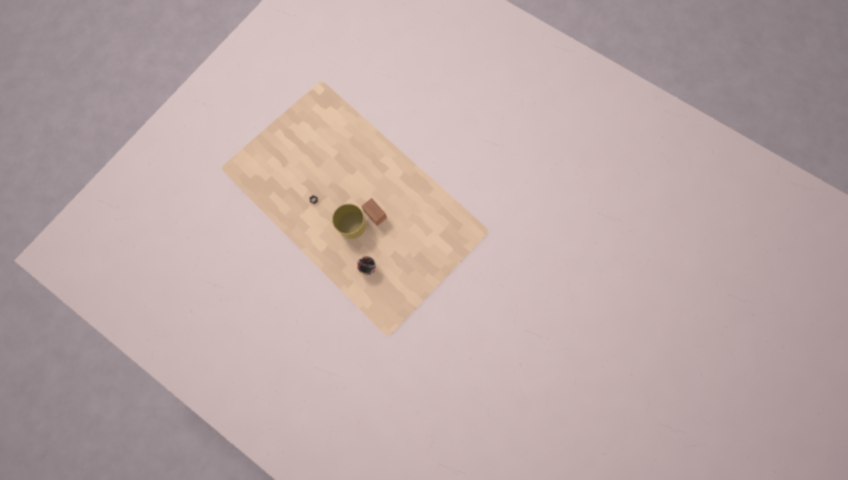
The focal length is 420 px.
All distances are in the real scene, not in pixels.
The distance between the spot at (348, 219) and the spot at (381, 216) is 7.8 cm.
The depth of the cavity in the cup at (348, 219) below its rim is 4.6 cm.
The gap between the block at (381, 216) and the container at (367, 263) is 6.9 cm.
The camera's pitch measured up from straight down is 14 deg.
